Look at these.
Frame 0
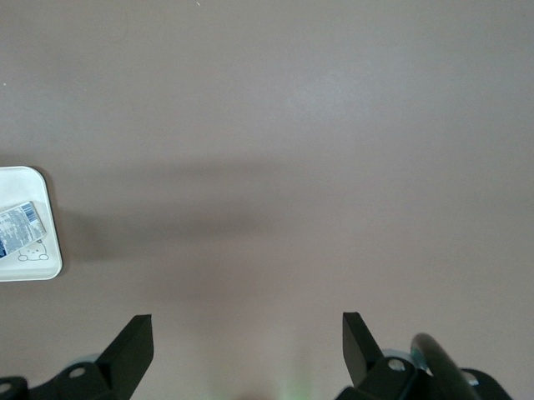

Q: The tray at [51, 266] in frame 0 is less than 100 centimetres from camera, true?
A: yes
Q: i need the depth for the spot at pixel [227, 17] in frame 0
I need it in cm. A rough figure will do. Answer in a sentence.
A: Along the camera's viewing axis, the spot at pixel [227, 17] in frame 0 is 51 centimetres out.
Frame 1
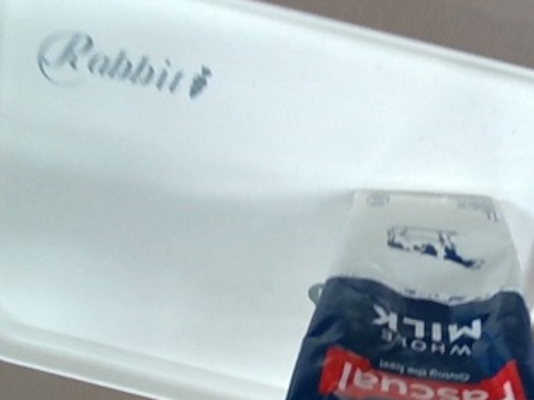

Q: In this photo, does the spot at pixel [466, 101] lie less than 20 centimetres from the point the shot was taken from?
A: no
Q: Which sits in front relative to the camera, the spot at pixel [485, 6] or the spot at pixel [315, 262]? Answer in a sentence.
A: Comparing how far the spot at pixel [485, 6] and the spot at pixel [315, 262] are from the camera, the nearer is the spot at pixel [485, 6].
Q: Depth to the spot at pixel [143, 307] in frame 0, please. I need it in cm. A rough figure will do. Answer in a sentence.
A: The spot at pixel [143, 307] in frame 0 has a depth from the camera of 64 centimetres.
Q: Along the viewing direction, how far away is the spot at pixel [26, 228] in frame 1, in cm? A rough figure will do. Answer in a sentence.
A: The estimated depth of the spot at pixel [26, 228] in frame 1 from the camera is 38 centimetres.
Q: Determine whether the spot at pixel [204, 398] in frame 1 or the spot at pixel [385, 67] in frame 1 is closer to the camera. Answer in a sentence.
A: Comparing the spot at pixel [204, 398] in frame 1 with the spot at pixel [385, 67] in frame 1, the nearer to the camera is the spot at pixel [385, 67] in frame 1.
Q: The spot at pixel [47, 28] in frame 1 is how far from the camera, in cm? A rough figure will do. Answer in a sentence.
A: The z-distance from the camera to the spot at pixel [47, 28] in frame 1 is 35 centimetres.
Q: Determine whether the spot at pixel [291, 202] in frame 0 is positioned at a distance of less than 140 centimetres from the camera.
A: yes
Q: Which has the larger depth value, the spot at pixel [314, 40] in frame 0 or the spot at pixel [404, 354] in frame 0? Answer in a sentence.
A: Given the spot at pixel [314, 40] in frame 0 and the spot at pixel [404, 354] in frame 0, the farther one from the lens is the spot at pixel [314, 40] in frame 0.
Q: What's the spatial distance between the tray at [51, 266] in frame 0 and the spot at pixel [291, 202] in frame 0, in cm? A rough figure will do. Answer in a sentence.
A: From the tray at [51, 266] in frame 0 to the spot at pixel [291, 202] in frame 0 it is 48 centimetres.
